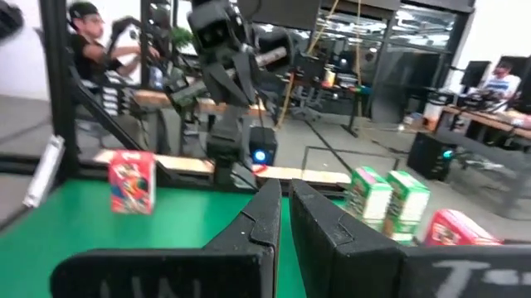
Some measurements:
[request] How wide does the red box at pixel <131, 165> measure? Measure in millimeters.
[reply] Approximately 82mm.
